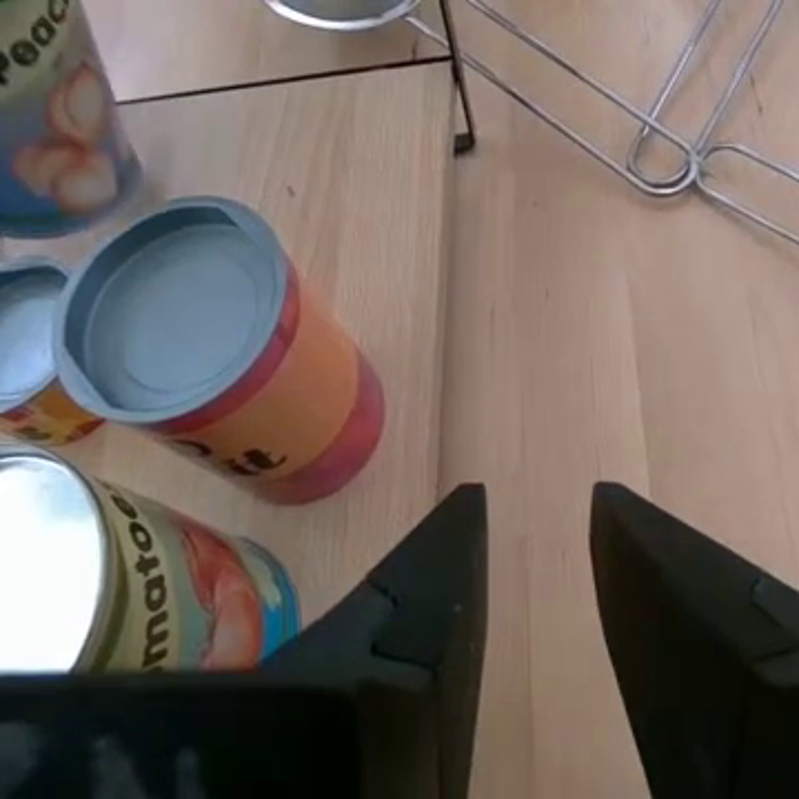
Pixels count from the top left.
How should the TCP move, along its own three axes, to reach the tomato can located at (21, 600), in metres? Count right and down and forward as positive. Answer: -0.103, 0.032, 0.024
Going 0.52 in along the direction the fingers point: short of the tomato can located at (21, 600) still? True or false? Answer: true
